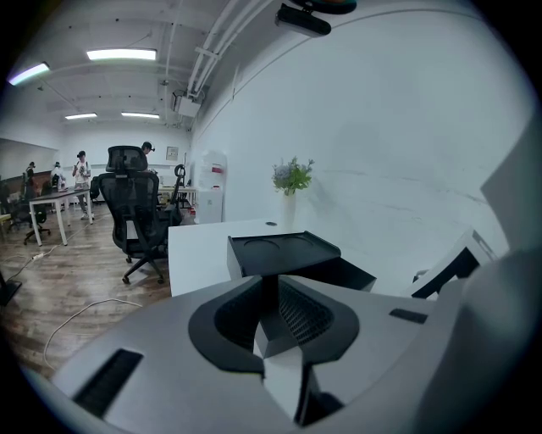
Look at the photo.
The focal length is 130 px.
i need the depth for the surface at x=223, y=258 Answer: approximately 0.326 metres
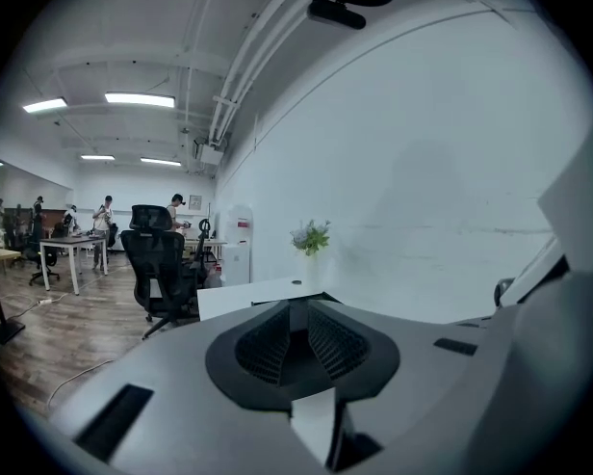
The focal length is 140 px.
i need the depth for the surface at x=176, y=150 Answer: approximately 3.216 metres
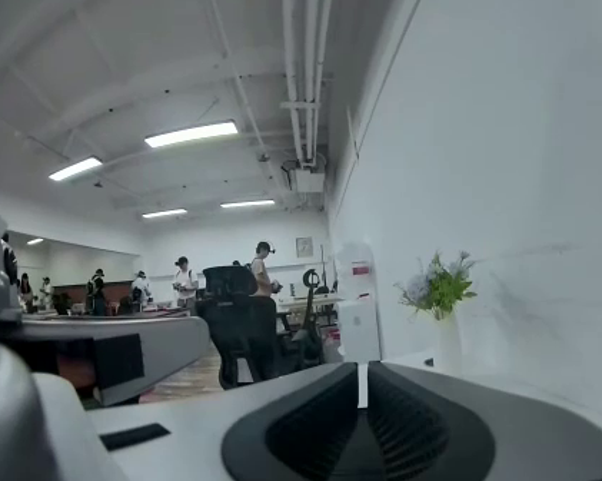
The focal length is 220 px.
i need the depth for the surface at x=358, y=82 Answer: approximately 1.733 metres
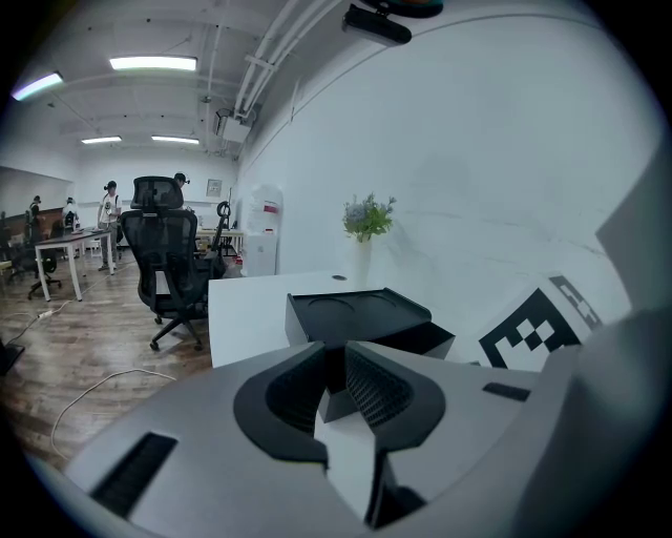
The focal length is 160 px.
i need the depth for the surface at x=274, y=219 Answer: approximately 1.467 metres
